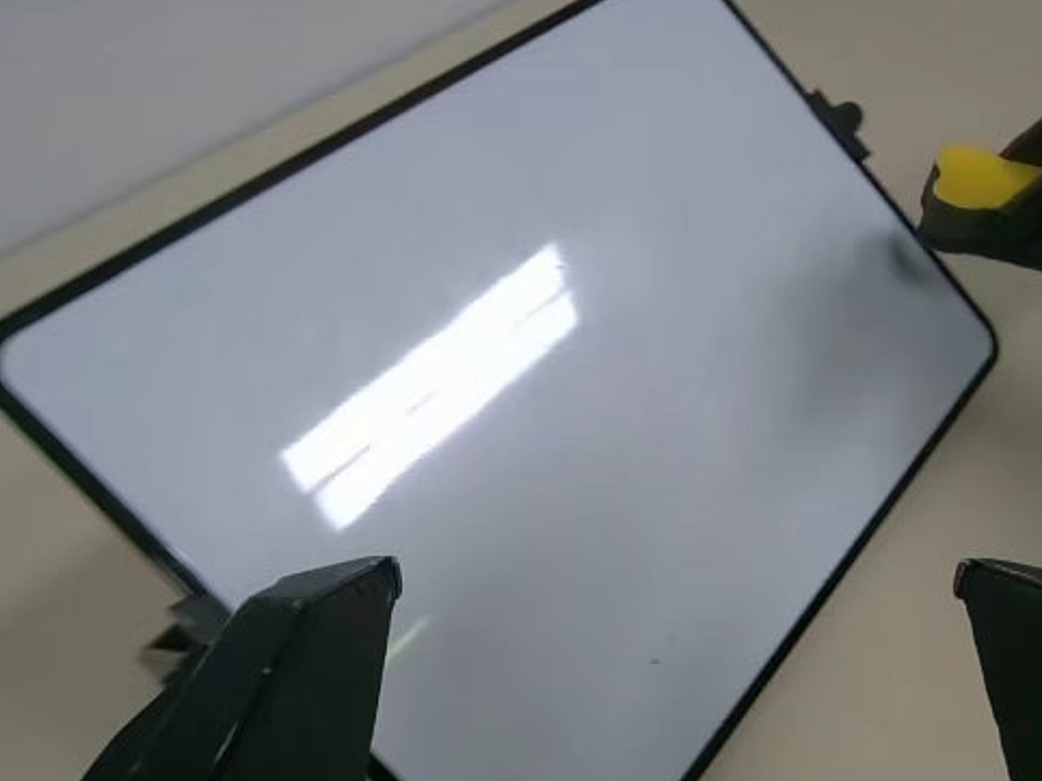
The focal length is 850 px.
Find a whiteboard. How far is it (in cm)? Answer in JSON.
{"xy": [580, 338], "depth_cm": 25.3}
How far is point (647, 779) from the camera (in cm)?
22.7
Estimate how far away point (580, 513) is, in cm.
23.8
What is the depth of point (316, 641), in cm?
7.6
